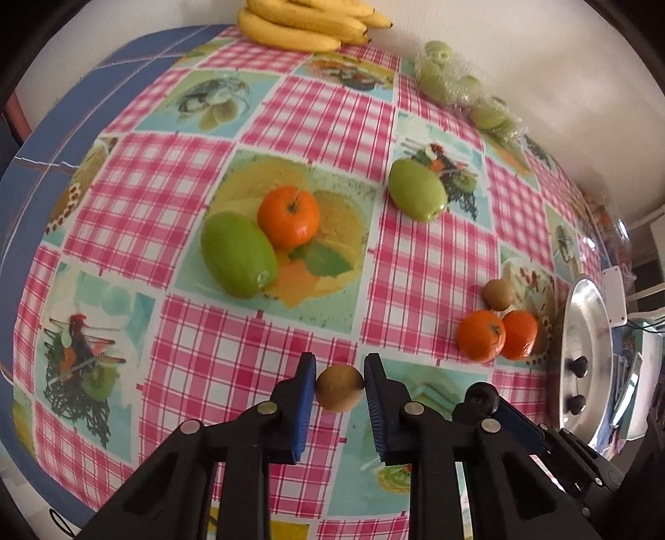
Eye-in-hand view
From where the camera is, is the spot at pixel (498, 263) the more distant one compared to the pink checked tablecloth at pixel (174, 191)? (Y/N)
Y
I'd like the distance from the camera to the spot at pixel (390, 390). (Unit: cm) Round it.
9 cm
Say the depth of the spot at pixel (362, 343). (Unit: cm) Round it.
15 cm
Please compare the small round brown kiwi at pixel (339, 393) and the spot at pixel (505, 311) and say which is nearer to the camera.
The small round brown kiwi at pixel (339, 393)
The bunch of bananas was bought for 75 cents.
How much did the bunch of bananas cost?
75 cents
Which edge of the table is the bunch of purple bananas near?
The bananas are yellow, not purple, and they are near the far edge of the table.
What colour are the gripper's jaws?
Black
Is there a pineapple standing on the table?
No, there is no pineapple on the table.
